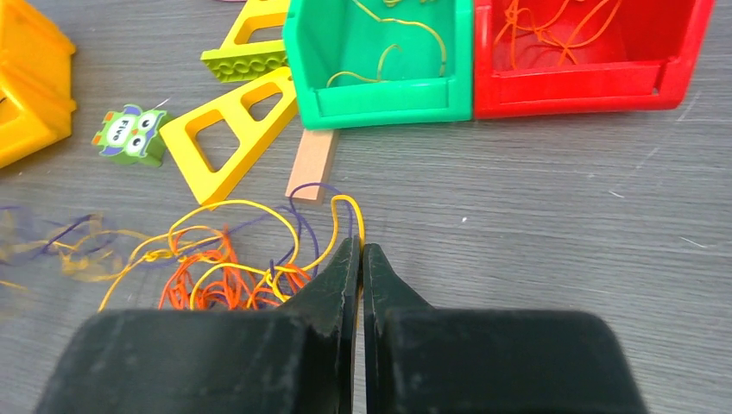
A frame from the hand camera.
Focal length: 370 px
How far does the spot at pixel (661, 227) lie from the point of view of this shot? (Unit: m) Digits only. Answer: 0.223
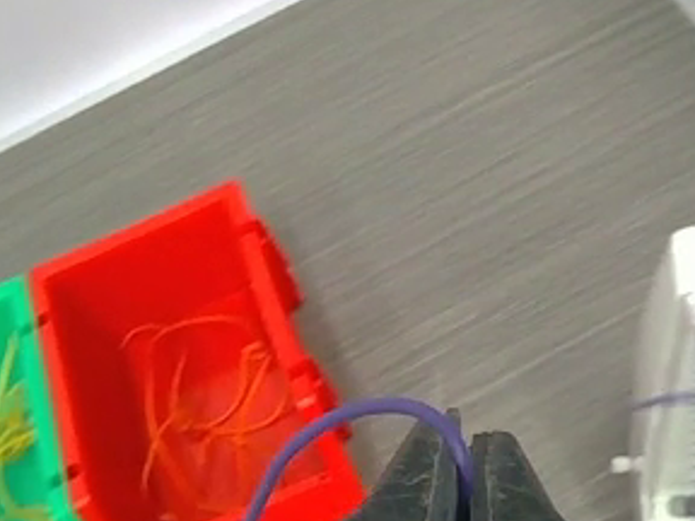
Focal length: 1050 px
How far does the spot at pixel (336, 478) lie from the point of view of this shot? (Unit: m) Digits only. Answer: 0.484
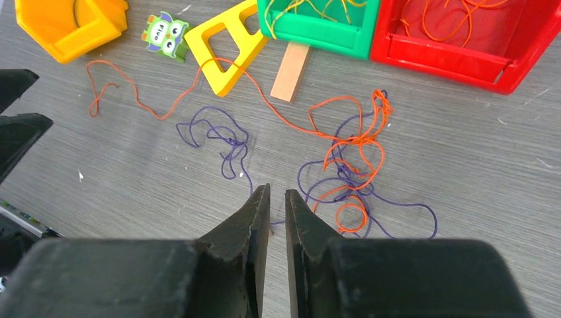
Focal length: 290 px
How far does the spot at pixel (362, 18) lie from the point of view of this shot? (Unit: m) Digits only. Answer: 0.266
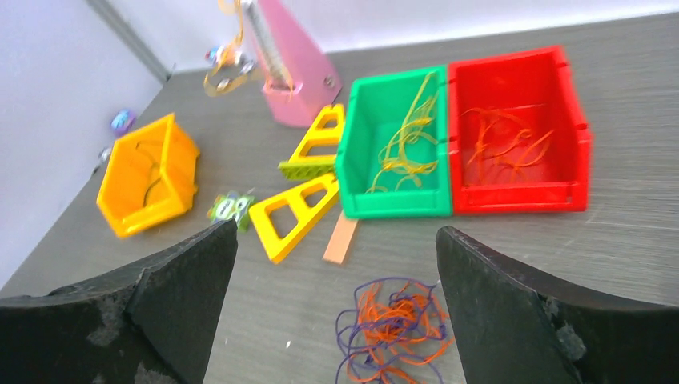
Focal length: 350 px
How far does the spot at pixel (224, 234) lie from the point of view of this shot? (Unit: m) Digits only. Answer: 0.138
